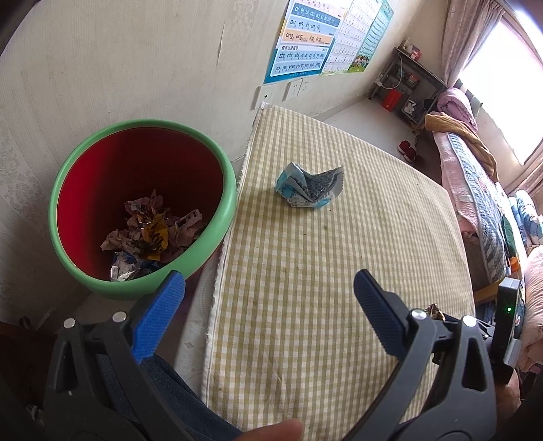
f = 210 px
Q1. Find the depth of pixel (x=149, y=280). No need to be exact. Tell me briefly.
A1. Roughly 15 centimeters.

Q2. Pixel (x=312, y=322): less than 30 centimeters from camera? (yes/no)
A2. yes

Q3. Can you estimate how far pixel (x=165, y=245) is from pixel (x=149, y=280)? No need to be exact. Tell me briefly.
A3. I get 17 centimeters.

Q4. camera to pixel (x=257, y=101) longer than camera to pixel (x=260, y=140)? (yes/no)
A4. yes

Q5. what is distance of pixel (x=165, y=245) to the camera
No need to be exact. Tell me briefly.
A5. Approximately 30 centimeters.

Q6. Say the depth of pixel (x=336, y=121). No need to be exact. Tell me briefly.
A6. Roughly 136 centimeters.

